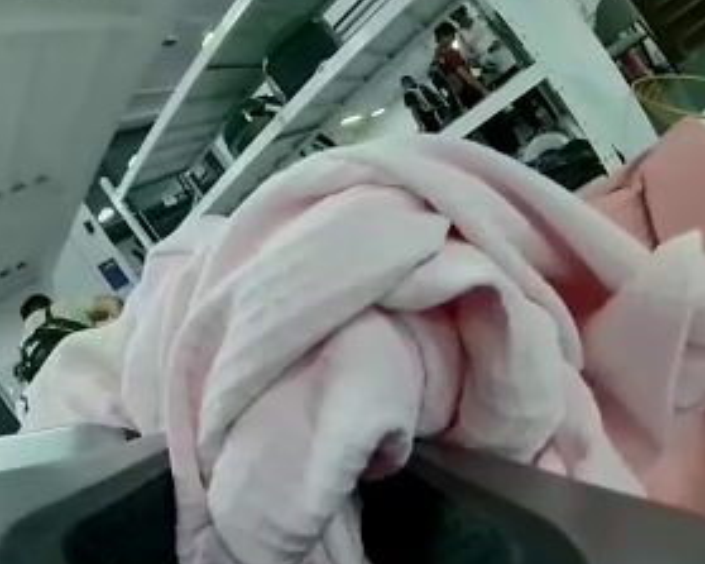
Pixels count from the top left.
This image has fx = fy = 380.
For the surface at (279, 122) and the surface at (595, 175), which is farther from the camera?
the surface at (279, 122)
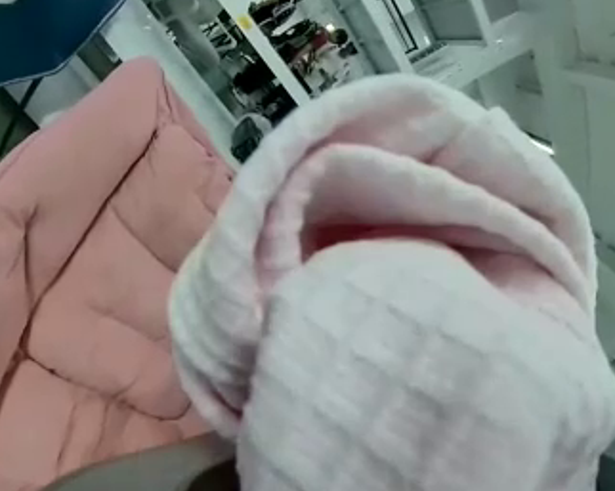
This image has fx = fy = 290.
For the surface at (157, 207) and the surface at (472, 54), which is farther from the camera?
the surface at (472, 54)
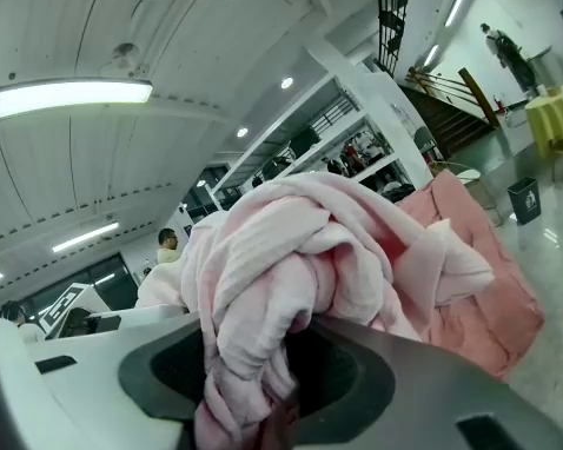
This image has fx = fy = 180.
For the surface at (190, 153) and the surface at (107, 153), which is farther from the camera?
the surface at (190, 153)
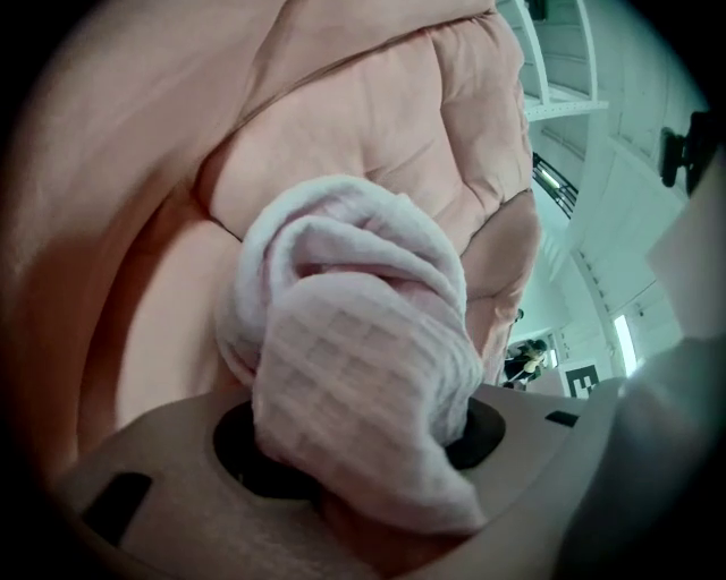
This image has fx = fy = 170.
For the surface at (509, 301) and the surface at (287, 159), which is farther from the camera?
the surface at (509, 301)
